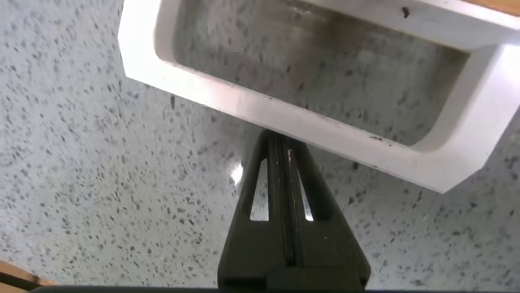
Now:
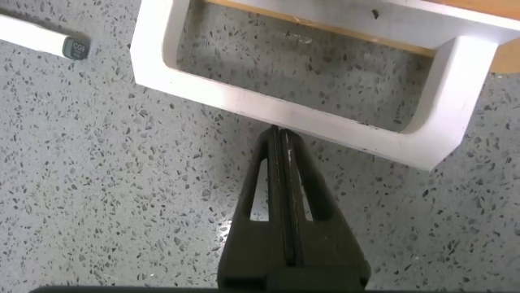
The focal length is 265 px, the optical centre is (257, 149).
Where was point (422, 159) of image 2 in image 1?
moved
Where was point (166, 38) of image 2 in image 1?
moved
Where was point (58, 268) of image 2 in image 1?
[96, 70]
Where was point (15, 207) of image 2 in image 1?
out of view
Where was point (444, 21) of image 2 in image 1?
moved
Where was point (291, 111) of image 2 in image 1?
moved
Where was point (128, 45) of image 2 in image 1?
out of view
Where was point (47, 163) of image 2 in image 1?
out of view
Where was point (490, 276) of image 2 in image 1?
out of view
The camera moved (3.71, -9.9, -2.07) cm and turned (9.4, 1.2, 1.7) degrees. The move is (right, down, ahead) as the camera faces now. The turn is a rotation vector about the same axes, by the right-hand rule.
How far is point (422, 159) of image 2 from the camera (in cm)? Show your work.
Match in image 1: it moved, so can't triangulate
Depth by eye ≈ 10.3 cm
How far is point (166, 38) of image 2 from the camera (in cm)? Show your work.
Match in image 1: it moved, so can't triangulate
Depth by eye ≈ 12.1 cm
